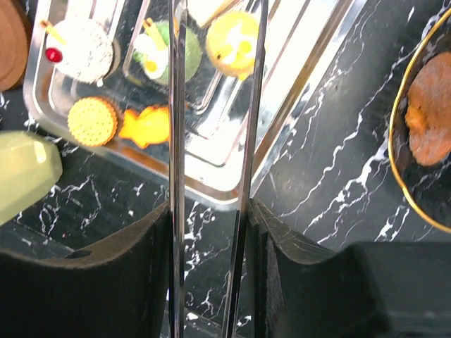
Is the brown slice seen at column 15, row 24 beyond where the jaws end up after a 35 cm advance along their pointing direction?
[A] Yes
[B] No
[B] No
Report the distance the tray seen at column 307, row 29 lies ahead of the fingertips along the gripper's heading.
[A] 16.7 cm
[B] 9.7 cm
[A] 16.7 cm
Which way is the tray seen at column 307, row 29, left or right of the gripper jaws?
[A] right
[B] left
[A] right
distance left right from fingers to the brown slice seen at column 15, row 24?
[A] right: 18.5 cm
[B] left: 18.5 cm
[B] left: 18.5 cm
